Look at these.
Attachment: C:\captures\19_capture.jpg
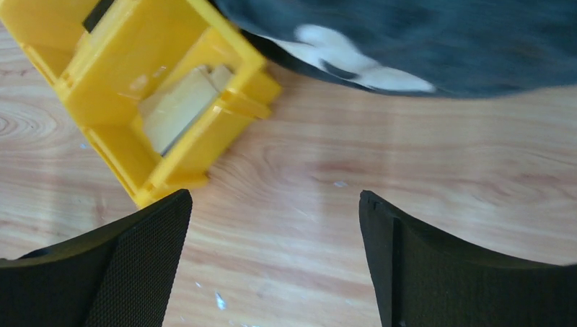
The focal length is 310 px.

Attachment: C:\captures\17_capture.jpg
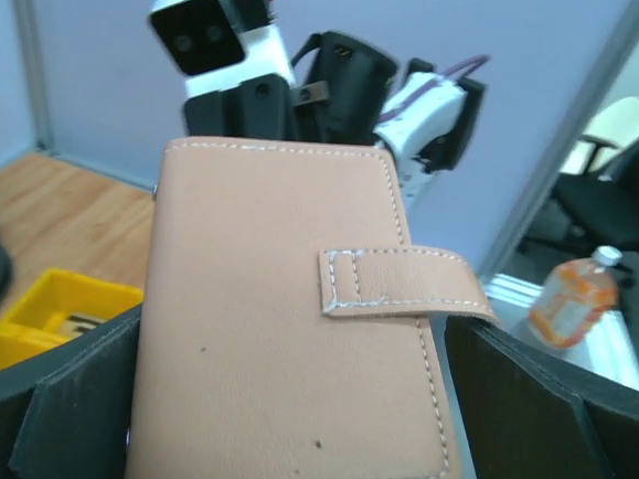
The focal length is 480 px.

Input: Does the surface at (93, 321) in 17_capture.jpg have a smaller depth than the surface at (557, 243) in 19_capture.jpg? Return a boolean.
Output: False
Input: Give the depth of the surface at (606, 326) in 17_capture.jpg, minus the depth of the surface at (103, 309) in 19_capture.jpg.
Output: 34.7 inches.
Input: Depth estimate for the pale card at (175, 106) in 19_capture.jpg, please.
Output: 11.6 inches.
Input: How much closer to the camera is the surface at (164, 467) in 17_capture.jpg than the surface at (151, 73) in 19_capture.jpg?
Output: 7.5 inches.
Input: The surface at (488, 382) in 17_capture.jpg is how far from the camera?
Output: 4.4 inches.
